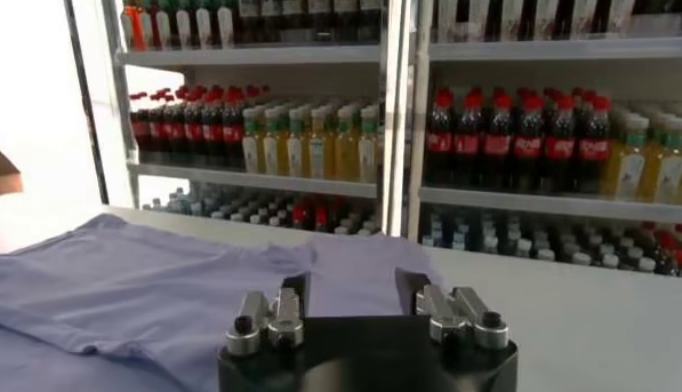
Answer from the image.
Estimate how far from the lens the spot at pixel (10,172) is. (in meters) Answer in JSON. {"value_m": 2.343}
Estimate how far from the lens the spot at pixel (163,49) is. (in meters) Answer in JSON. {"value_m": 1.188}
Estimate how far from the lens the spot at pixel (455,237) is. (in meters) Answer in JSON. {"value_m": 1.082}
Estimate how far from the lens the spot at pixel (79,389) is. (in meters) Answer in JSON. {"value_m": 0.277}
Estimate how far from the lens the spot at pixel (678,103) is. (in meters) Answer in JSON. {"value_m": 1.054}
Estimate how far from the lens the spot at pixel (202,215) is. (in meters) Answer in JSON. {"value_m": 1.288}
